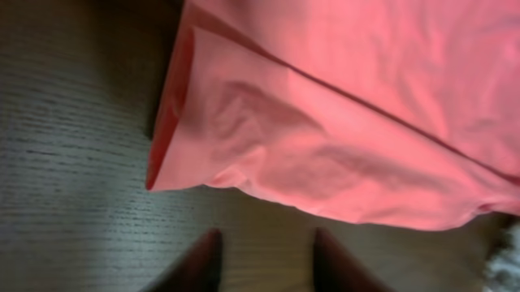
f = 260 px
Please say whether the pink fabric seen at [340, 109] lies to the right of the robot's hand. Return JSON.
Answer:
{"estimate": true}
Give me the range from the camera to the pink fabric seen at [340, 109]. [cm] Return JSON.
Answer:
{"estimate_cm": 20.5}
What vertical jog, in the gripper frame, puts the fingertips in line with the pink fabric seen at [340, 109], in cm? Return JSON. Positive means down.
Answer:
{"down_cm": -0.8}
